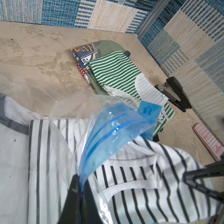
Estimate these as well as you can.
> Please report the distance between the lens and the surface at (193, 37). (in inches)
24.9 inches
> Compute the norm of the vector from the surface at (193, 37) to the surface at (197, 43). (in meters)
0.031 meters
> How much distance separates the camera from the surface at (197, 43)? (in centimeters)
62.9 centimeters
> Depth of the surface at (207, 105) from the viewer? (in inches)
25.9 inches
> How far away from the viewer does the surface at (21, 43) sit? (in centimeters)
31.4 centimeters
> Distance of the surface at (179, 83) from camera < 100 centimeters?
yes
